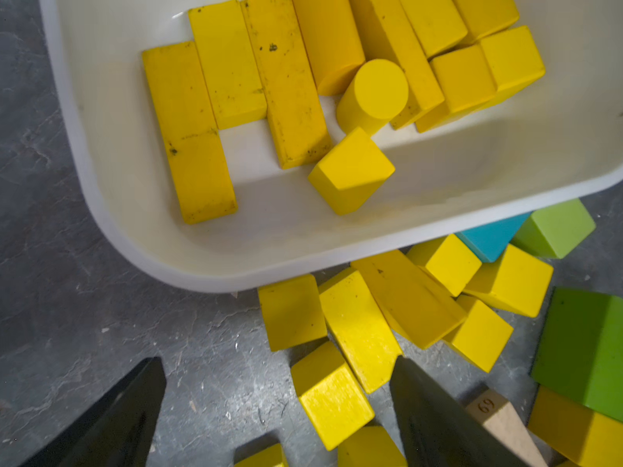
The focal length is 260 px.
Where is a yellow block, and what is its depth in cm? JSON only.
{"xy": [202, 182], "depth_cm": 14.0}
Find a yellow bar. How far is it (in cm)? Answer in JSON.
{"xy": [218, 23], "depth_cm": 14.5}
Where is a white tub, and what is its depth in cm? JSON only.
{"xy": [553, 146], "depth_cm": 13.8}
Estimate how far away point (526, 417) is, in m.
0.169
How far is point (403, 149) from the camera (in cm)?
16.5
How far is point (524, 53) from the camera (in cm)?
14.0
